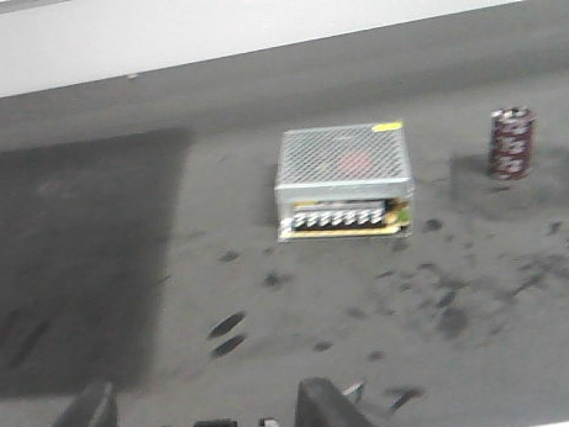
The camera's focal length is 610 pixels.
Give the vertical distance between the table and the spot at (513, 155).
0.022 m.

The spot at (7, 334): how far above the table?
0.000 m.

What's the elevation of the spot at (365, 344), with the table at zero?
0.000 m.

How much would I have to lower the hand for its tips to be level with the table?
0.171 m.

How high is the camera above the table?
0.264 m.

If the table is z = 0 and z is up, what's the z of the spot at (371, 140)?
0.038 m.

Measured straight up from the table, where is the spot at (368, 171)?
0.038 m.

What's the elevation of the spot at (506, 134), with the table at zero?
0.039 m.

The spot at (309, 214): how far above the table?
0.020 m.

